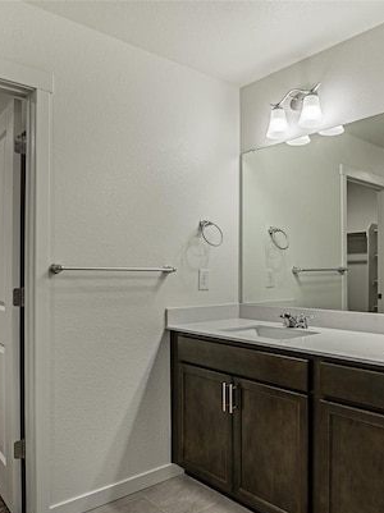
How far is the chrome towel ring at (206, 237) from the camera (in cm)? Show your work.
Opposite edges: (211, 220), (211, 246)
Actual size ≈ 16.1 cm
Apparent size = 246 − 220 = 26 px
Focal length ≈ 440 px
Depth = focal length × actual size / apparent size = 440 × 16.1 / 26 = 272.5 cm
